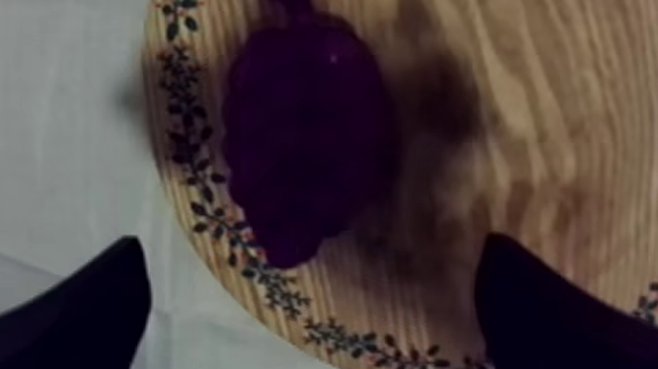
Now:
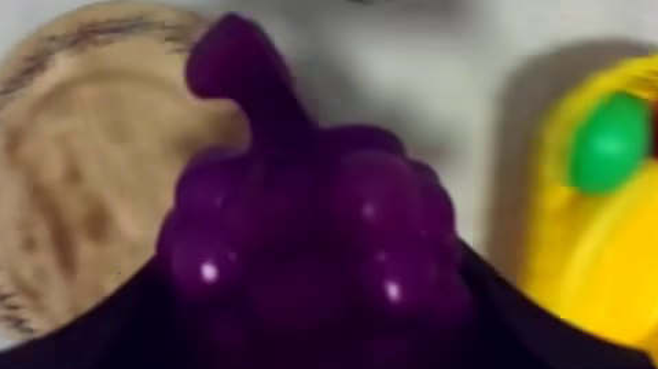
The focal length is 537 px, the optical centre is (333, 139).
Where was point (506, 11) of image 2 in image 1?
out of view
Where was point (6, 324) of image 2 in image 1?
[229, 273]
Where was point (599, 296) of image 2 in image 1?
out of view
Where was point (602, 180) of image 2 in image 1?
out of view
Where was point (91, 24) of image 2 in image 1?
out of view
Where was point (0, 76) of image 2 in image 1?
out of view
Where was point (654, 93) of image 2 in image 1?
out of view
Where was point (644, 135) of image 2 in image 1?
out of view
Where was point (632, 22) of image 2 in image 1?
out of view
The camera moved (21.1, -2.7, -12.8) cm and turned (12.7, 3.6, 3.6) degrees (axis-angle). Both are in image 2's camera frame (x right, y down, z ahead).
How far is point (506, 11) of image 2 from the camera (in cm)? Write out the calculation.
Match in image 1: out of view, so can't triangulate
Estimated depth ≈ 33.2 cm
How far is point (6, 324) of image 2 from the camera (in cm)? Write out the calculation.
Match in image 1: (229, 273)
Lens distortion: too large to triangulate
Estimated depth ≈ 36.6 cm
